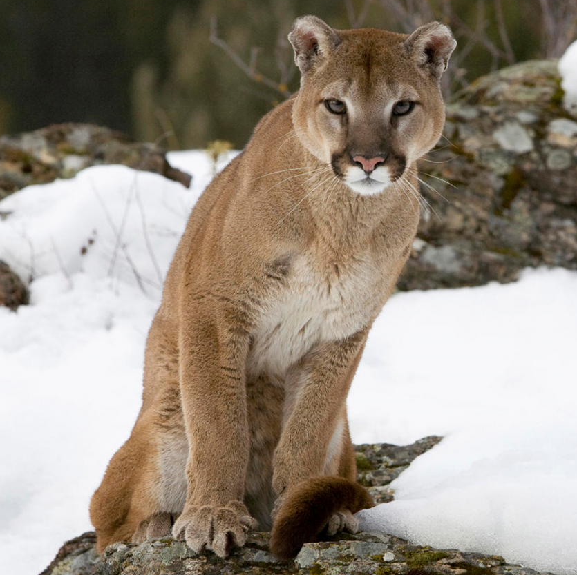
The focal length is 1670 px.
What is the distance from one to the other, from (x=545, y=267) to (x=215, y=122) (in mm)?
27686

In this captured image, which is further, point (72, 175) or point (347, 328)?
point (72, 175)

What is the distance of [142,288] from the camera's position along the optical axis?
44.8 feet

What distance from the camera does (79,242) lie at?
14.0m

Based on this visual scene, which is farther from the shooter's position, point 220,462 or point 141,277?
point 141,277

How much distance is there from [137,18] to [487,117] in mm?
31940

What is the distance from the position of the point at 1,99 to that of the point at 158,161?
26.3m

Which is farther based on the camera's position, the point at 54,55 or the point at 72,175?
the point at 54,55

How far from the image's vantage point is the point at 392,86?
659 cm

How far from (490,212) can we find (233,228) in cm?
651

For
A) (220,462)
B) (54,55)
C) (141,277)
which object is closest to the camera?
(220,462)

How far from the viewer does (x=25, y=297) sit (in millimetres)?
13013

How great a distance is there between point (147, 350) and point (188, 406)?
1.44 m

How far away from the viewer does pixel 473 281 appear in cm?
1297

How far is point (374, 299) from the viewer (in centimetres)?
692

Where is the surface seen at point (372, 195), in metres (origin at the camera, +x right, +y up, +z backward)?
(0.35, 0.38, -6.87)

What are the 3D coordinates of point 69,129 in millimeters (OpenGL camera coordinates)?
(-2227, 1609, -16953)

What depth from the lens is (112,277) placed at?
13.8 metres

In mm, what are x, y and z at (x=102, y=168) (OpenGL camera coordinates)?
(-1702, 1094, -15262)

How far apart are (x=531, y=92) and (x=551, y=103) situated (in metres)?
0.37

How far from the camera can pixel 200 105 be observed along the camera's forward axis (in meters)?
41.0

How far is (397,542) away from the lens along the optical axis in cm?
598

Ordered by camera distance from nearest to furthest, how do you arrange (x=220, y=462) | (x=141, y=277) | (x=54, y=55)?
(x=220, y=462) < (x=141, y=277) < (x=54, y=55)
